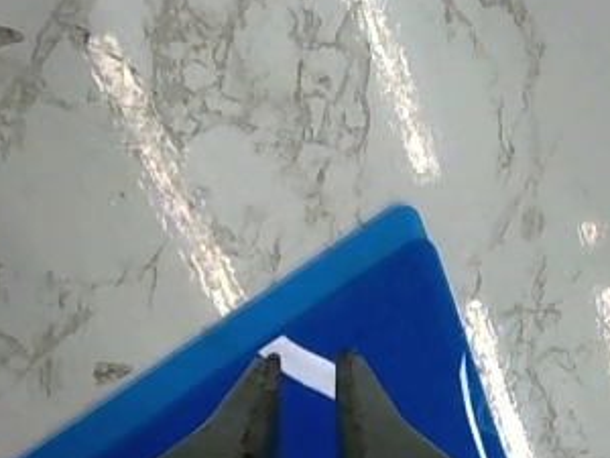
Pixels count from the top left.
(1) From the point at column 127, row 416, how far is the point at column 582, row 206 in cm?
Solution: 19.4
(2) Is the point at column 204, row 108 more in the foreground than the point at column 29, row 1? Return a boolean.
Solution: False
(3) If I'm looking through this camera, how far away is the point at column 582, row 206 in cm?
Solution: 31.3
